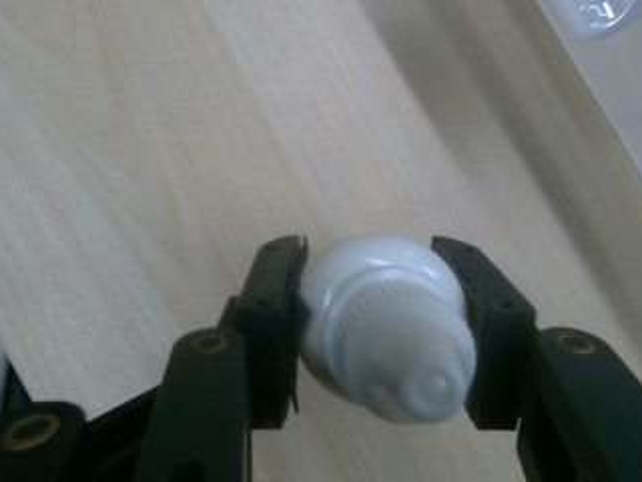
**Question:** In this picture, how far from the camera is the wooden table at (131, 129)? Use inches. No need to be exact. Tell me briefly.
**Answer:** Around 6 inches.

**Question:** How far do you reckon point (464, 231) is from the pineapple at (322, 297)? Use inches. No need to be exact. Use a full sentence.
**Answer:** I'd need a view that shows the pineapple, and this one doesn't.

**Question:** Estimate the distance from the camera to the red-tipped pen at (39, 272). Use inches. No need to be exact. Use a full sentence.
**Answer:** I don't see the red-tipped pen anywhere in the frame.

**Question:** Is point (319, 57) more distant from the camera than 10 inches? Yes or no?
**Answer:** no

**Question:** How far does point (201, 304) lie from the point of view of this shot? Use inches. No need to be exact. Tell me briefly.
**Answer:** The depth is 6 inches.

